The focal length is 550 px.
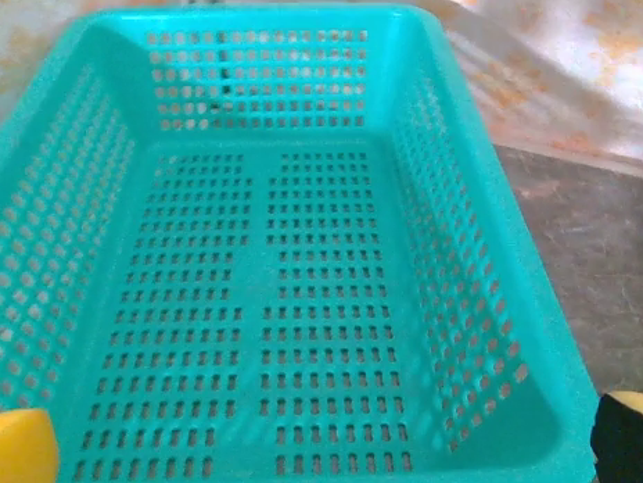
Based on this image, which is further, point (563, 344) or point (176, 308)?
point (176, 308)

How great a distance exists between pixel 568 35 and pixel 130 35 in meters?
0.334

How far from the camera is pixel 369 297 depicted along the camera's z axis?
34.2cm

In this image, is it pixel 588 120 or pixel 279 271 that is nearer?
pixel 279 271

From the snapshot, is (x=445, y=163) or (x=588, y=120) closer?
(x=445, y=163)

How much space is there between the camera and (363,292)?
13.60 inches

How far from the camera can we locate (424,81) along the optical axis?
0.361 metres

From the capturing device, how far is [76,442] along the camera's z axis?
0.279 m

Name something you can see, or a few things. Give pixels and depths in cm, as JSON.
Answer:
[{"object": "teal basket", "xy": [6, 282], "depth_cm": 26.4}]

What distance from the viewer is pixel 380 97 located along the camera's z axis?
16.91 inches

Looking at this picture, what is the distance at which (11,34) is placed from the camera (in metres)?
0.340

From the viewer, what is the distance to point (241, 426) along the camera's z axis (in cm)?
28.6

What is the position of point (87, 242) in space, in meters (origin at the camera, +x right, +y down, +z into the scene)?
(-0.147, 0.000, 0.341)

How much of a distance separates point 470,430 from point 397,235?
0.508 ft

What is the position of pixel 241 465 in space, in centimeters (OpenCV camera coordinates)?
(-3.9, 11.0, 27.2)

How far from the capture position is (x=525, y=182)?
42.5 cm

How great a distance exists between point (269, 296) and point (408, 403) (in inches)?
4.16

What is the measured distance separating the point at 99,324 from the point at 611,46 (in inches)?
16.44
